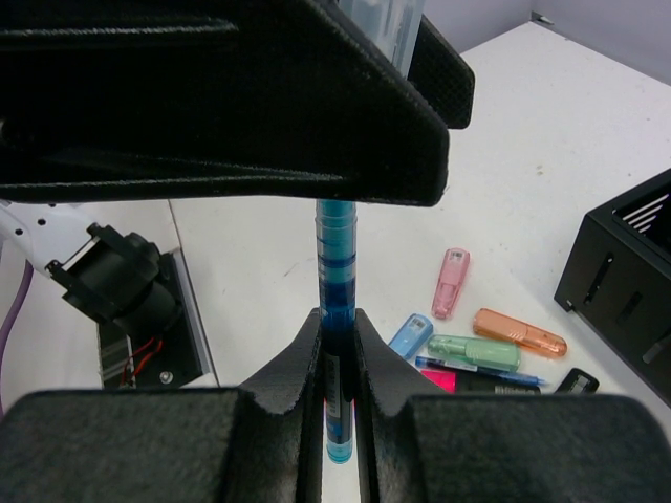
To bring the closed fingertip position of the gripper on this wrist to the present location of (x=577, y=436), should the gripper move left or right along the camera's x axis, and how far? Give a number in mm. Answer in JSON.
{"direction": "right", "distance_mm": 19}

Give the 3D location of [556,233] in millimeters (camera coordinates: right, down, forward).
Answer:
(239, -28, 461)

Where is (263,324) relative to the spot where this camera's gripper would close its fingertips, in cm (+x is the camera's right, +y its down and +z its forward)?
(-9.0, 5.8, 32.1)

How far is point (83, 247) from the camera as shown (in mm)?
378

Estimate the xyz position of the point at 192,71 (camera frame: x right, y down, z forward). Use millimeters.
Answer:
(-23, -28, 62)

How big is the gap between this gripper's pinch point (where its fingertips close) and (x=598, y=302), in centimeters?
29.9

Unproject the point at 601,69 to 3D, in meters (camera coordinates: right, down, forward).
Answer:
(0.387, -0.283, 0.612)

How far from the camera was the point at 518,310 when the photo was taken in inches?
16.40

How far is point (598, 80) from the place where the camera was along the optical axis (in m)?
0.60

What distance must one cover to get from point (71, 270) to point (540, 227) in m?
0.48

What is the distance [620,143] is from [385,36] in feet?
1.84

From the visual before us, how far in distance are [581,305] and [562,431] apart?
400 mm

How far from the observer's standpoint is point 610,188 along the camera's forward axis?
0.48 metres

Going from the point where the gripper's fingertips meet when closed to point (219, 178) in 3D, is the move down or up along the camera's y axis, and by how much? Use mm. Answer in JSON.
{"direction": "up", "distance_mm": 31}

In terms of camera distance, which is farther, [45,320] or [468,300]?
[45,320]

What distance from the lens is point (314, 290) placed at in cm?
48.4

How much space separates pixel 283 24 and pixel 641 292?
0.33 m

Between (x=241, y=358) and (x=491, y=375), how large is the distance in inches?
10.13

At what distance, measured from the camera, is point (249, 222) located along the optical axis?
575 mm

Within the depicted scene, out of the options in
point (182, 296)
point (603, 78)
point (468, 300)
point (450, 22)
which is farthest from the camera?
point (450, 22)

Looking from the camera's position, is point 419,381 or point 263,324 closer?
point 419,381

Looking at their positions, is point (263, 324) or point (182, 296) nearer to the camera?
point (263, 324)

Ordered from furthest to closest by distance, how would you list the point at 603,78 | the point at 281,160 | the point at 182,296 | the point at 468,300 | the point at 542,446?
the point at 603,78, the point at 182,296, the point at 468,300, the point at 281,160, the point at 542,446

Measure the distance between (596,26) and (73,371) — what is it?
0.91 metres

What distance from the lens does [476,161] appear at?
55.2cm

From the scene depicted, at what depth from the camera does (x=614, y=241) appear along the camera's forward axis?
11.78 inches

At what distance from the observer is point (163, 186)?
0.07 meters
